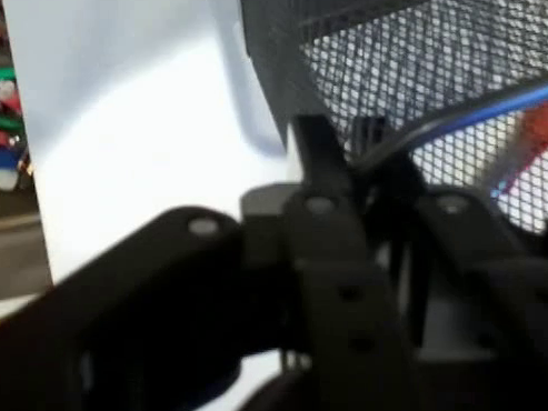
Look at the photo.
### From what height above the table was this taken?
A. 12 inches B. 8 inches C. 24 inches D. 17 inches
A. 12 inches

